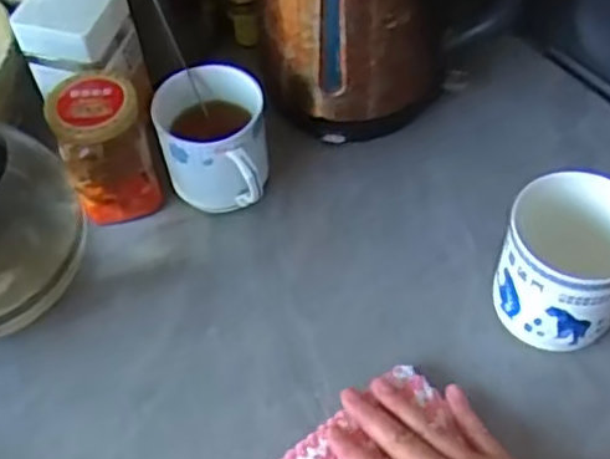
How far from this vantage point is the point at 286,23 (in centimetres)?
58.1

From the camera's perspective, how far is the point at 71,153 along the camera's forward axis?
1.833ft

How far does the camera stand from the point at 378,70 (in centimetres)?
59.9

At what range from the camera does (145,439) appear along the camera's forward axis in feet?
1.687

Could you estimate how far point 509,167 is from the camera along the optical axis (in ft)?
2.058

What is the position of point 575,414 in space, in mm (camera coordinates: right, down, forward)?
(176, 120, 507)

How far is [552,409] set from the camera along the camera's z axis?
51.2 centimetres

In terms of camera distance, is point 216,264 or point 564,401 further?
point 216,264

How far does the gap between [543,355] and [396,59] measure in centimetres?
24.0

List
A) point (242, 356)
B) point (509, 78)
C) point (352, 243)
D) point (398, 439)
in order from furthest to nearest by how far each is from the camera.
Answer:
point (509, 78) > point (352, 243) > point (242, 356) > point (398, 439)

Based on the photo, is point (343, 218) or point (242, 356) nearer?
point (242, 356)

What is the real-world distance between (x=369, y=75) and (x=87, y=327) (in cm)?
28.1

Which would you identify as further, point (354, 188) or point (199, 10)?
point (199, 10)

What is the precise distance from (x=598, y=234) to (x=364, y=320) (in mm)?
172

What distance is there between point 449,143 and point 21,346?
0.369m

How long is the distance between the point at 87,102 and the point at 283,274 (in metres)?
0.186

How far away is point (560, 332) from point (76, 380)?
0.328 meters

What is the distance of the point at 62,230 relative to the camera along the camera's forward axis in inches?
22.09

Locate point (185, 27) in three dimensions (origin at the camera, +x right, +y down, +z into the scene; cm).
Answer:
(-10.5, -17.7, 69.3)

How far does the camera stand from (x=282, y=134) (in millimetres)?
646

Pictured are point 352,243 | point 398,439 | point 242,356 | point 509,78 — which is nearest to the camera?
point 398,439

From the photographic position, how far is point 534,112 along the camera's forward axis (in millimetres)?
654

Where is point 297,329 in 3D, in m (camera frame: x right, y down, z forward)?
(-0.005, 0.071, 0.559)
